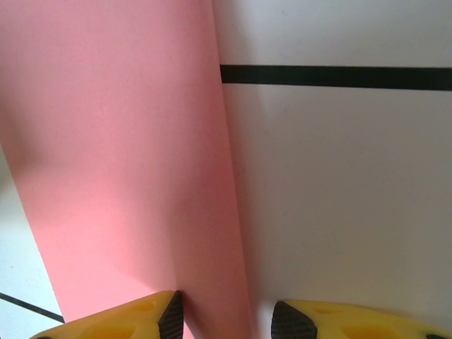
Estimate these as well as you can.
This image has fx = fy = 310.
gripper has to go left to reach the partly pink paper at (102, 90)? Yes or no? Yes.
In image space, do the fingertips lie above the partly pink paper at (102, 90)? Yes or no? No.
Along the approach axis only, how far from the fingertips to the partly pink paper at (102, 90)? Only counting the approach direction, the partly pink paper at (102, 90) is forward of the fingertip plane by 0.011 metres.
